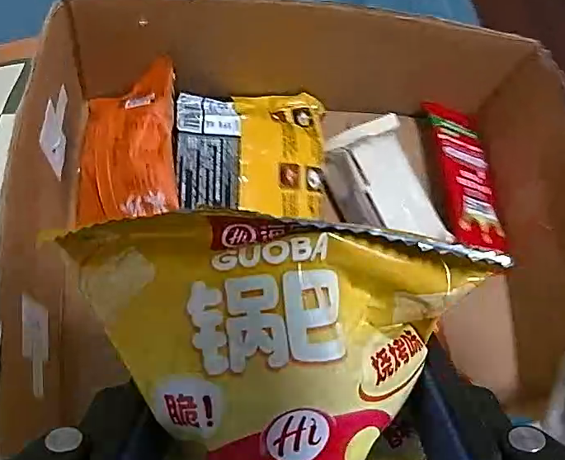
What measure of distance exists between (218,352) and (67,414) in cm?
24.3

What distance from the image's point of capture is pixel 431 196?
1.225 ft

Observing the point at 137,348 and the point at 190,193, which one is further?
the point at 190,193

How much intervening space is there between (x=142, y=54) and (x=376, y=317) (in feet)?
0.89

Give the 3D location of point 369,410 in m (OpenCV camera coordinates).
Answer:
(0.016, 0.033, 0.089)

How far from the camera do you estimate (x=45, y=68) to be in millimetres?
251

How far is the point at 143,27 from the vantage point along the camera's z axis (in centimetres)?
28.3

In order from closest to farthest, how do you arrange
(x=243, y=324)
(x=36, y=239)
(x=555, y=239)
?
(x=243, y=324) < (x=36, y=239) < (x=555, y=239)

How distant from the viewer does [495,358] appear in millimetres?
349

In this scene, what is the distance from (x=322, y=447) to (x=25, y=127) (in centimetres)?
22.0

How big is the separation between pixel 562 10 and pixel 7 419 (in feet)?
6.77

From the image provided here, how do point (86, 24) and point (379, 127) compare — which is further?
point (379, 127)

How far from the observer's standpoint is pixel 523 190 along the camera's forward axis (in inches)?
13.91

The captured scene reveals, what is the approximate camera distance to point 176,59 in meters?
0.31

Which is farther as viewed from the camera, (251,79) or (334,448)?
(251,79)

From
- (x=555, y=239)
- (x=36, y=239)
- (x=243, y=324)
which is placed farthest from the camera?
(x=555, y=239)

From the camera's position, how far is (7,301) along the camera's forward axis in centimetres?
20.7

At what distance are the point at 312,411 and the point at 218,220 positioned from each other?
0.04 m

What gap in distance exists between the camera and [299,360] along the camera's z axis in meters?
0.09

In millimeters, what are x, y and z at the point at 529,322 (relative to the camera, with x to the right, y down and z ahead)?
(183, 71, 342)

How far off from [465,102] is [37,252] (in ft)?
1.09

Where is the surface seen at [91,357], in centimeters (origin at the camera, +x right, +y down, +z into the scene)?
(-11.8, 7.9, 29.3)

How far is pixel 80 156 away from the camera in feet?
1.09
